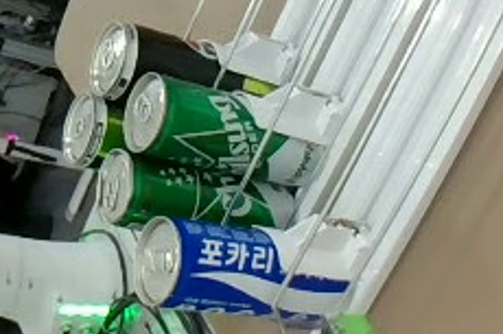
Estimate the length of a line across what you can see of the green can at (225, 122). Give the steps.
Actual span ≈ 5.0 cm
Edges: (213, 172), (232, 95)
Span in the image = sqrt((232 - 213)^2 + (172 - 95)^2) = 79 px
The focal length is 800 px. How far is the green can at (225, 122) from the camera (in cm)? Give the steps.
Depth = focal length * actual span / span in the image = 800 * 5.0 / 79 = 50.6 cm
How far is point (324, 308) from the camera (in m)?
0.481
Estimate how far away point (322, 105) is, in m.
0.537
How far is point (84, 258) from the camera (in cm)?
107.3
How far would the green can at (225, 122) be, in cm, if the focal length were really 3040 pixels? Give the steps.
Depth = focal length * actual span / span in the image = 3040 * 5.0 / 79 = 192.4 cm
